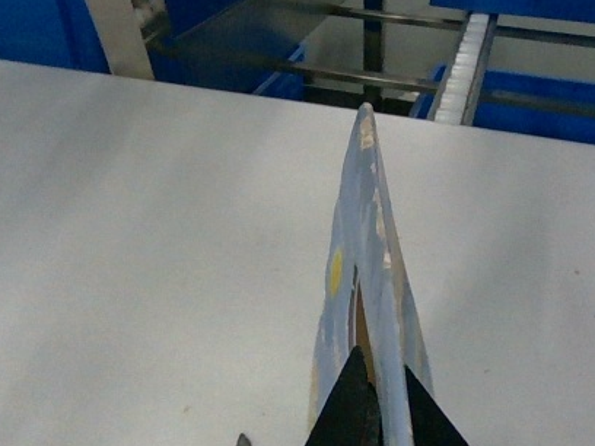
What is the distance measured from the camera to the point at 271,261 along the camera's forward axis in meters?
0.314

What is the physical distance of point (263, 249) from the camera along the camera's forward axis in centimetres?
32.0

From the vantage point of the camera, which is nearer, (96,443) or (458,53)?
(96,443)

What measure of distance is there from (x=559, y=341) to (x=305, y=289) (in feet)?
0.408

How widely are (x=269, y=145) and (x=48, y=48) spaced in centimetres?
27.6

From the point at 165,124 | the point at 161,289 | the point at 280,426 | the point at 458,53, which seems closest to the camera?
the point at 280,426

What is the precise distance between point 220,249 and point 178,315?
0.149 ft

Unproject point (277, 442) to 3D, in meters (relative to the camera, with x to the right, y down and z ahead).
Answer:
(-0.008, 0.094, 0.246)

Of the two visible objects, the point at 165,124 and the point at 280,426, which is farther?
the point at 165,124

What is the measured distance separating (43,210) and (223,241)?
0.119 m

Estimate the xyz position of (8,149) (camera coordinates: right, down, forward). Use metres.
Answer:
(-0.196, -0.050, 0.401)

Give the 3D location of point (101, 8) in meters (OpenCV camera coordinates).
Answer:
(-0.134, -0.148, 0.405)

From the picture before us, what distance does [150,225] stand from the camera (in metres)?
0.341

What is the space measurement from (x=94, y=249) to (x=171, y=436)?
0.412ft

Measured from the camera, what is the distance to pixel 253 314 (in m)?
0.293

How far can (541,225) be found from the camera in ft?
1.030

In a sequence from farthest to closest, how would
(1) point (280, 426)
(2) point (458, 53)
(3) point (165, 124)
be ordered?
1. (2) point (458, 53)
2. (3) point (165, 124)
3. (1) point (280, 426)

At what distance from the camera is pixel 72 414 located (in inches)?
10.43

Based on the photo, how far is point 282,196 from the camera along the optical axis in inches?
13.64

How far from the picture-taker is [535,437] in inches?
9.36

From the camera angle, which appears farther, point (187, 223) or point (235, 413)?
point (187, 223)

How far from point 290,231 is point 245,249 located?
27 mm

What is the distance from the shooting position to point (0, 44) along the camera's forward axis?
0.547m
